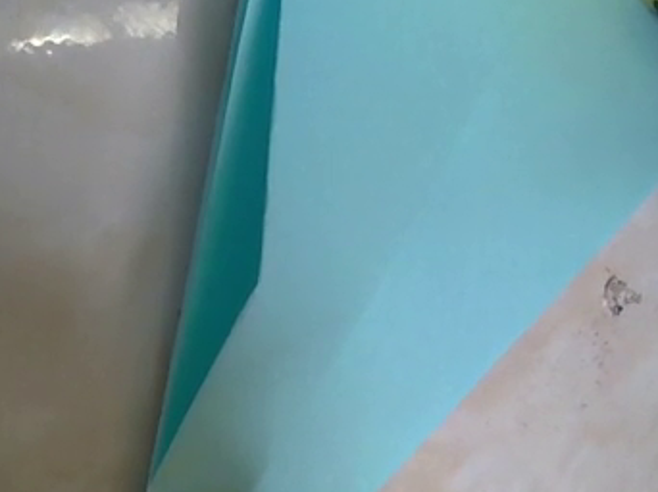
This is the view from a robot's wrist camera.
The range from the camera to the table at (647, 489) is 0.156 m.
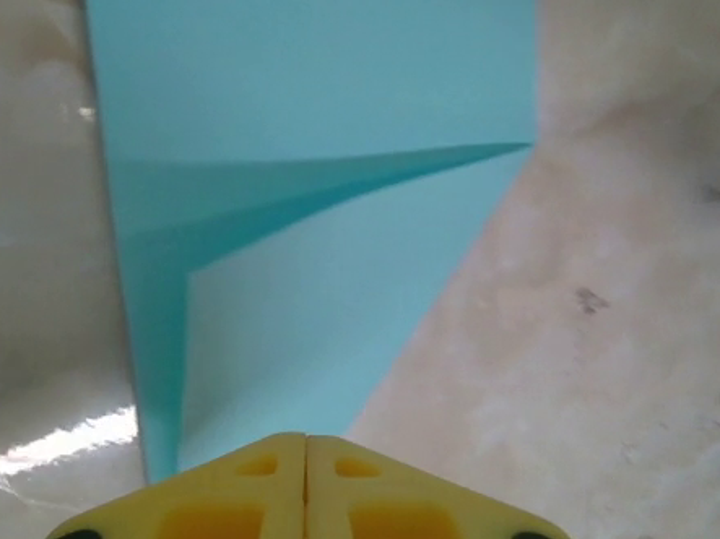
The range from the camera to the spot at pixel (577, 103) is 0.155 m.
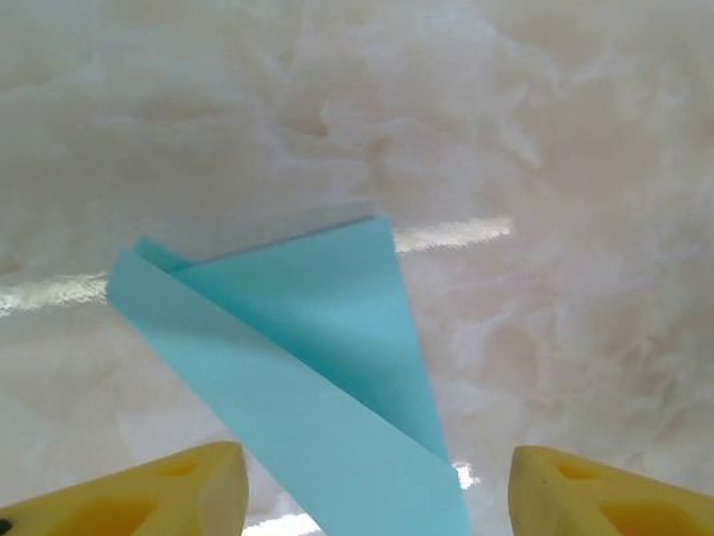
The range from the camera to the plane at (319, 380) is 0.152 m.
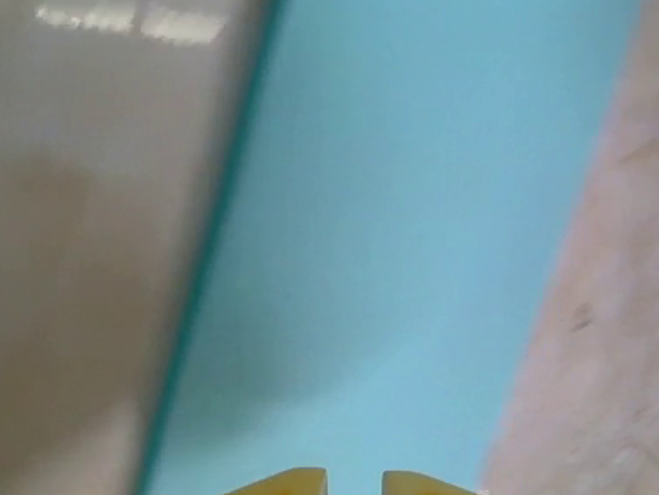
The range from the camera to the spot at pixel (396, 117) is 0.114 m.
